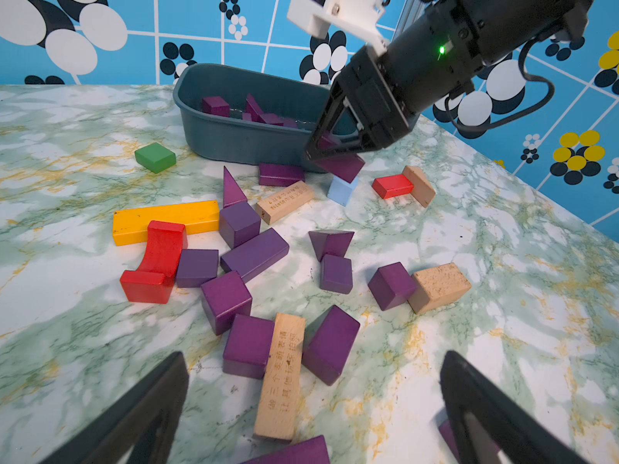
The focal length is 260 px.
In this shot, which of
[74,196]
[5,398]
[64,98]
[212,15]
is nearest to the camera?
[5,398]

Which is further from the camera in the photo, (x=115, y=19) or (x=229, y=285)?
(x=115, y=19)

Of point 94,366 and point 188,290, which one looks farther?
point 188,290

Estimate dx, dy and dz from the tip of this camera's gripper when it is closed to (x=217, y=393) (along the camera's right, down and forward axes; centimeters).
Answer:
(-6.3, 5.8, 8.6)

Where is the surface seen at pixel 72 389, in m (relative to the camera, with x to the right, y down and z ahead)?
(-0.147, 0.091, 0.166)

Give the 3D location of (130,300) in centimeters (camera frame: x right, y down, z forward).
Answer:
(-13.8, 4.9, 20.4)

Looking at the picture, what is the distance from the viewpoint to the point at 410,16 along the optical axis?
669mm

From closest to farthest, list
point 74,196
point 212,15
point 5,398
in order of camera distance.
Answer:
point 5,398, point 74,196, point 212,15

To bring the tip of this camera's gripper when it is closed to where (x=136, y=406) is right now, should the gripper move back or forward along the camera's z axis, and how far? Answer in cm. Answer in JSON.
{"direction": "back", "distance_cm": 2.6}

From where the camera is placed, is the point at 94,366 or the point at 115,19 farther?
the point at 115,19

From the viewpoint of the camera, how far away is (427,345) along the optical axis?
9.78 inches

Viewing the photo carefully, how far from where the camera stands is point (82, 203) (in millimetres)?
252

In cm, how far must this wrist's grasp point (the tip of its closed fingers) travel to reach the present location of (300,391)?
11.9

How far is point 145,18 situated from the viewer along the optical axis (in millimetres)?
385

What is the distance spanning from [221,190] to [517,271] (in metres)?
0.398

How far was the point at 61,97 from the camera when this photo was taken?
34.8 cm

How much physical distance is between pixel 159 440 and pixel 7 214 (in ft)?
0.886

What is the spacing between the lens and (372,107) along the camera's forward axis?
184 millimetres

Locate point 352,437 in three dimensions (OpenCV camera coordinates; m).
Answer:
(0.030, 0.133, 0.188)

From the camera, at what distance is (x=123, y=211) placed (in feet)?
0.790

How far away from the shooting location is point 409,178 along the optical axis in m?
0.406

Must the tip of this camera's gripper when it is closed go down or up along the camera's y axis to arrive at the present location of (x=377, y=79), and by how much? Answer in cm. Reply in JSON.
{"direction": "up", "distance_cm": 14.4}

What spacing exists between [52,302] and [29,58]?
36.7cm

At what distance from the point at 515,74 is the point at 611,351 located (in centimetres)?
54.2

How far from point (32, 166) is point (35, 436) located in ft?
0.797

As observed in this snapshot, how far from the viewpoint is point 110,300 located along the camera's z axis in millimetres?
204

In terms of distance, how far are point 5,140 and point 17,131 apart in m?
0.020
